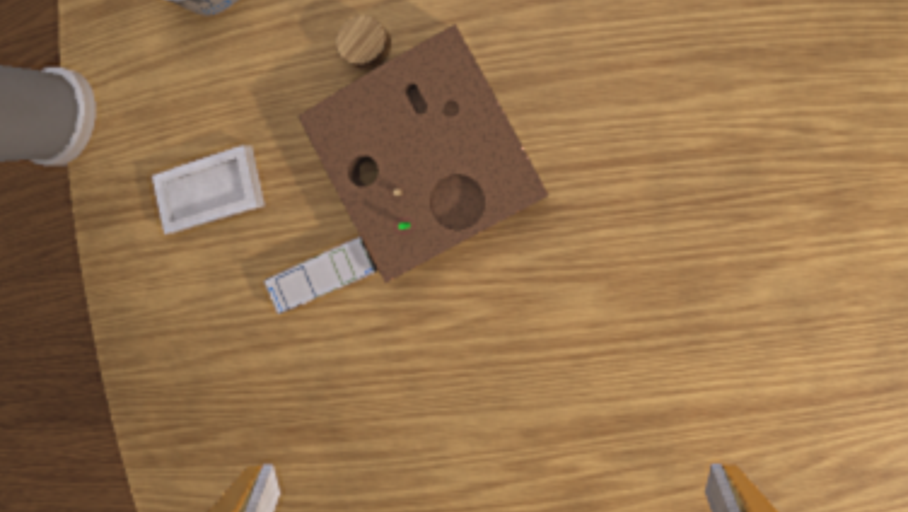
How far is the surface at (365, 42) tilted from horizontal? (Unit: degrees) 1 degree
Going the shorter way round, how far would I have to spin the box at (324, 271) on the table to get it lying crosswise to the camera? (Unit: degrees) 23 degrees
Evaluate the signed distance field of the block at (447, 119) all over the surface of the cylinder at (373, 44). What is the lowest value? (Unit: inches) 0.4 inches
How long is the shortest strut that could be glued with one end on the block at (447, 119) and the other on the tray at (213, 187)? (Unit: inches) 2.2 inches
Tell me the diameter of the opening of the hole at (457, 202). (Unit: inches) 1.6 inches
